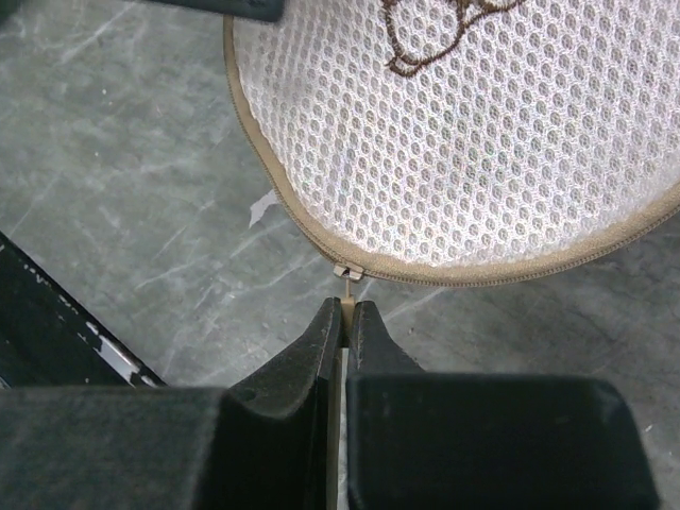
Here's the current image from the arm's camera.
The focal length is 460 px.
Which one is closer up, the point at (x=567, y=227) or the point at (x=573, y=404)?
the point at (x=573, y=404)
The point at (x=121, y=51) or the point at (x=652, y=160), which one's closer?
the point at (x=652, y=160)
For this image, determine the depth of the point at (x=181, y=270). Roughly is fine.
11 inches
Tell me the distance from the viewpoint to the point at (x=162, y=250). Roughly is fine.
11 inches
Say how far the point at (x=573, y=404) is from the point at (x=148, y=123). Roughly is fine.
13 inches
